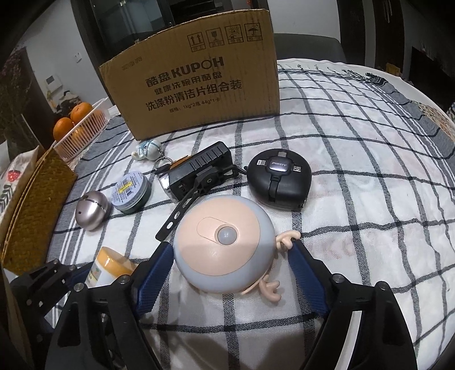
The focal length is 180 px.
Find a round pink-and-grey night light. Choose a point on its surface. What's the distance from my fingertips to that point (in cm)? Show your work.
Where the fingertips would meet: pixel (231, 244), depth ≈ 12.9 cm
Round pink-and-grey night light: pixel (225, 245), depth ≈ 9.9 cm
Forward = object depth − fingertip depth = 9.9 − 12.9 = -3.0 cm
Right of the fingertips ≈ -0.4 cm
Down from the fingertips ≈ -0.8 cm
Straight-line distance = √(forward² + right² + down²) = √((-3.0)² + (-0.4)² + (-0.8)²) = 3.1 cm
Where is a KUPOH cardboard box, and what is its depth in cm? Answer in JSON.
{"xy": [193, 82], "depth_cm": 18.1}
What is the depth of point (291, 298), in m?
0.097
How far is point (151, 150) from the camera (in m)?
0.199
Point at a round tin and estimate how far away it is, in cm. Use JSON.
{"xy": [131, 192], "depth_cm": 16.3}
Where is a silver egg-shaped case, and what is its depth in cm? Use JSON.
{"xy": [92, 210], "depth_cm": 15.6}
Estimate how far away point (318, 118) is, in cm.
20.4
